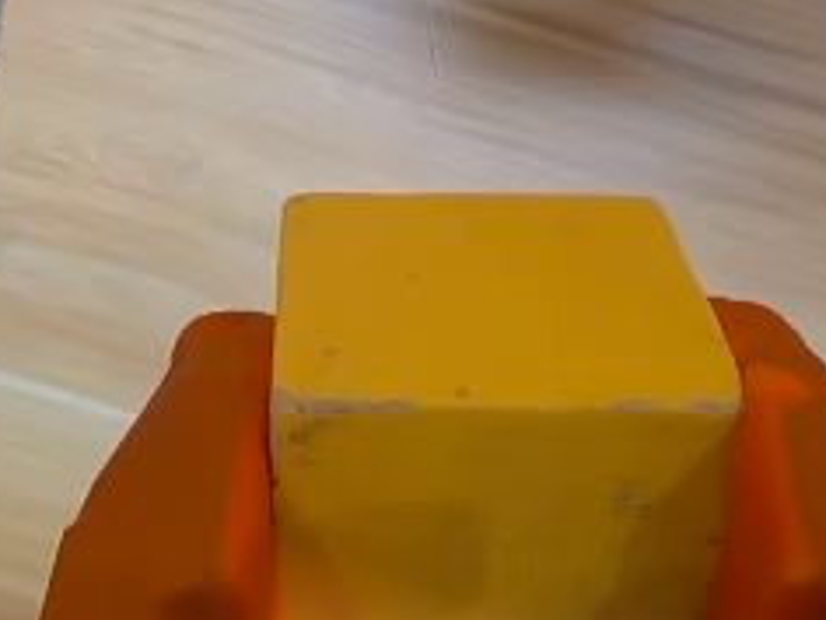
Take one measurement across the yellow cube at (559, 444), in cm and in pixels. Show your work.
True span ≈ 4.0 cm
Endpoints: (274, 444), (729, 444)
Span in the image = 729 - 274 = 455 px
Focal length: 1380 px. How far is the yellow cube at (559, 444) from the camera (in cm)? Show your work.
Depth = focal length × true span / span in the image = 1380 × 4.0 / 455 = 12.1 cm
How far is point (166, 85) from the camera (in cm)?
22.7
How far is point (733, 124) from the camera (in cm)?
21.8
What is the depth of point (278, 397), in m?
0.119
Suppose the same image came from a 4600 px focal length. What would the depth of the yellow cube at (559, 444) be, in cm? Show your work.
Depth = focal length × true span / span in the image = 4600 × 4.0 / 455 = 40.4 cm
